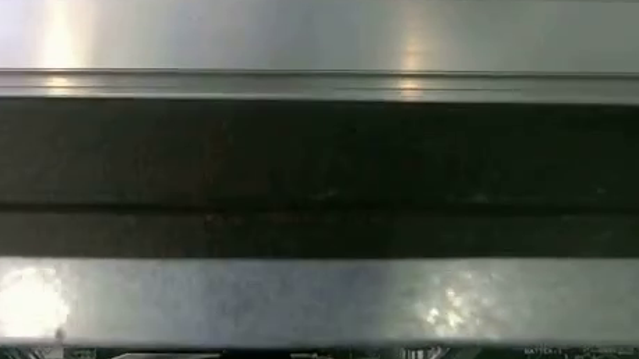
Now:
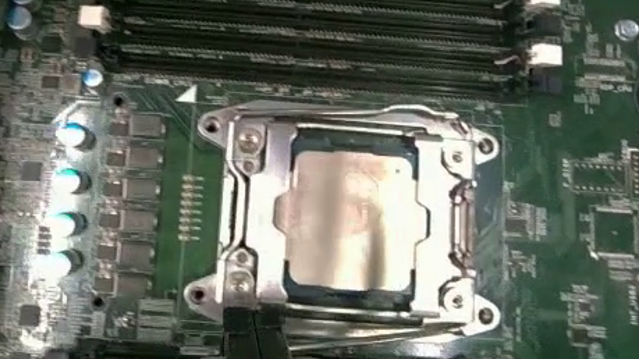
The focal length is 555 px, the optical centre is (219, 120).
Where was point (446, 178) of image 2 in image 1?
out of view
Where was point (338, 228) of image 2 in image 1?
out of view
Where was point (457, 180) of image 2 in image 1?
out of view
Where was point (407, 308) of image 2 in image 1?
out of view
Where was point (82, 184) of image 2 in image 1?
out of view
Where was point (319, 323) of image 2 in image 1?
out of view
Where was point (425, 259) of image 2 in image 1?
out of view
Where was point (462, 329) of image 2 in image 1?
out of view
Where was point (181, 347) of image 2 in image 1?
out of view
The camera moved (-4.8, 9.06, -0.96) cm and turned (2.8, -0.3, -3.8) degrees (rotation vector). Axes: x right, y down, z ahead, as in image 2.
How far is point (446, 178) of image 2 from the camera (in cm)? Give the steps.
Match in image 1: out of view, so can't triangulate
Depth ≈ 18.0 cm
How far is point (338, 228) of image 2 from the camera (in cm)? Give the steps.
Match in image 1: out of view, so can't triangulate
Depth ≈ 17.5 cm
